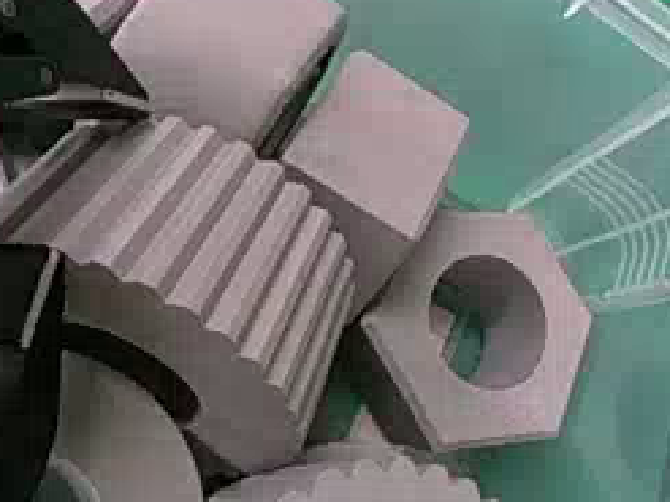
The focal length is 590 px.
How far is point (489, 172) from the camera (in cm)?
27.0
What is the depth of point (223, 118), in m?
0.162
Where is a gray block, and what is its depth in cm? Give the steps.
Location: (372, 150)
Endpoints: (296, 136), (424, 227)
Apparent size = √((424 - 296)² + (227 - 136)²) = 157 px
Physical size ≈ 4.7 cm
Distance from the camera = focal length · physical size / apparent size = 590 · 4.7 / 157 = 17.7 cm
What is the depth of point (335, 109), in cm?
18.2
